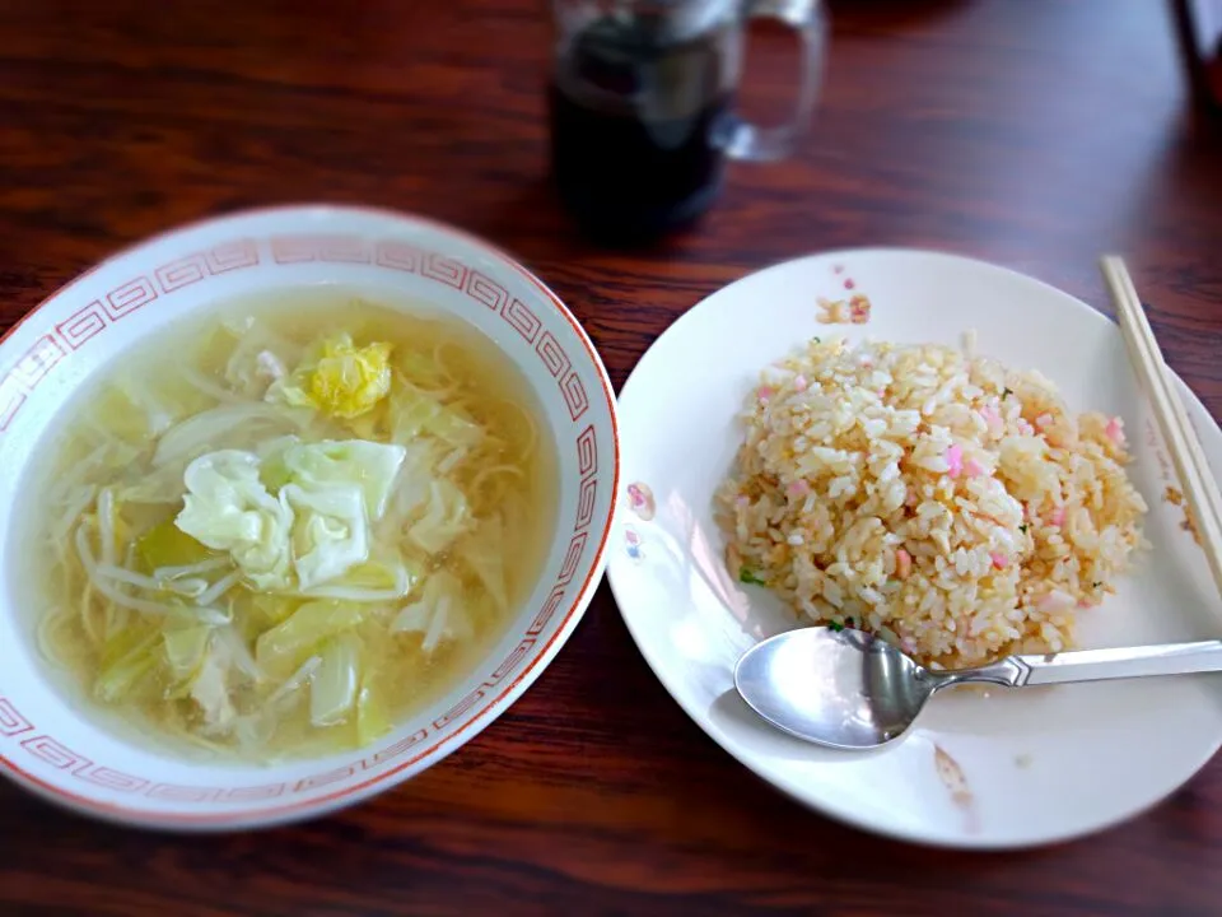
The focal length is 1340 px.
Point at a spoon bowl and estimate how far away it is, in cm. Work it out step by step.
Location: (834, 687)
Edge pixels: (735, 671), (926, 699)
Apparent size = sqrt((926 - 735)^2 + (699 - 671)^2) = 193 px
Actual size: about 6.5 cm
Distance from the camera = focal length * actual size / apparent size = 1340 * 6.5 / 193 = 45.1 cm
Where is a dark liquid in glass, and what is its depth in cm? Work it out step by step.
Location: (638, 126)
Edge pixels: (625, 241), (651, 24)
Apparent size = sqrt((651 - 625)^2 + (241 - 24)^2) = 219 px
Actual size: about 9.0 cm
Distance from the camera = focal length * actual size / apparent size = 1340 * 9.0 / 219 = 55.1 cm
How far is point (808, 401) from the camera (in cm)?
50.1
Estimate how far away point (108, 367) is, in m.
0.51
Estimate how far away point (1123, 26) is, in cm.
71.7
